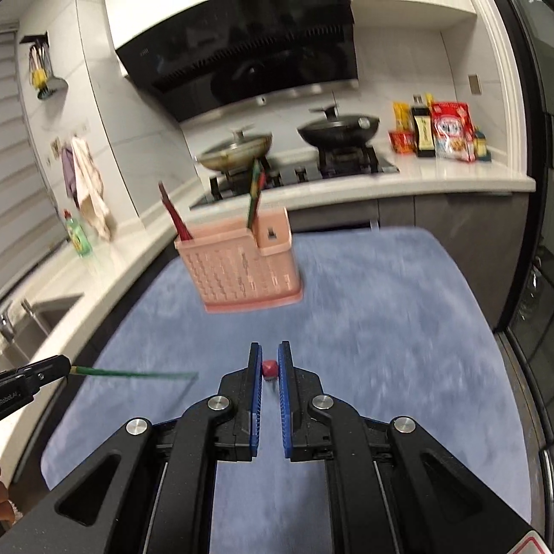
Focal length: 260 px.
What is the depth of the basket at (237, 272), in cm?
45.4
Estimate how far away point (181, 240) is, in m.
0.44
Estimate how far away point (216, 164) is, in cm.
91.7
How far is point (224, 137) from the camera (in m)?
1.19
